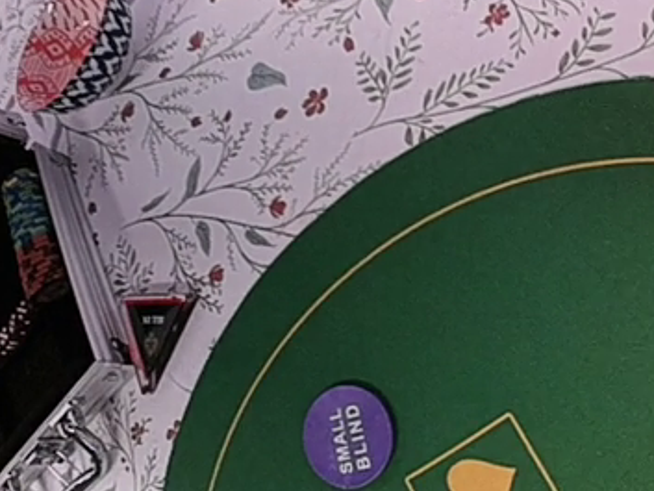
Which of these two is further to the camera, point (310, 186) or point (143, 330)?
point (143, 330)

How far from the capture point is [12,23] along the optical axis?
62.1cm

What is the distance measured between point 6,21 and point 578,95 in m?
0.641

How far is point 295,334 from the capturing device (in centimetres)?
30.7

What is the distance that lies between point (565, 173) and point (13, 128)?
0.391 metres

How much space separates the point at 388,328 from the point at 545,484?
97mm

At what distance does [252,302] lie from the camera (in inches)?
12.88

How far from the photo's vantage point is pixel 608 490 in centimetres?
21.0

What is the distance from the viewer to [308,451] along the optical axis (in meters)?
0.283

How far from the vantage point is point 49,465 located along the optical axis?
0.387 meters

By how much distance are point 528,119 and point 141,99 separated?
28.1cm

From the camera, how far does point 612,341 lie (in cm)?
22.3

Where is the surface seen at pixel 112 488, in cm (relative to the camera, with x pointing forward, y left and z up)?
(36.3, 13.5, -15.3)

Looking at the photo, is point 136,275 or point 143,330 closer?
point 143,330

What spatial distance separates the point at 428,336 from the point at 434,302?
0.015m

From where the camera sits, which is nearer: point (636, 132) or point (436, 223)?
point (636, 132)

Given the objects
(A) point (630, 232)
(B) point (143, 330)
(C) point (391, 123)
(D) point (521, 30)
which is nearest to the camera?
(A) point (630, 232)

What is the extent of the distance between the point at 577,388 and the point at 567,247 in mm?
56

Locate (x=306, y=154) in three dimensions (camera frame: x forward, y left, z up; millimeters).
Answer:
(331, 11, 48)

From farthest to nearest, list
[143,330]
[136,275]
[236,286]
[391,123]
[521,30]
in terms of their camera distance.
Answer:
[136,275], [143,330], [236,286], [391,123], [521,30]

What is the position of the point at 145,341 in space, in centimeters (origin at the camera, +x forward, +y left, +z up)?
(36.2, 10.7, -5.7)

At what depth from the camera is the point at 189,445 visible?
33.1 centimetres

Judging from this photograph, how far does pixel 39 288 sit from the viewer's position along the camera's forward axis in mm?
381
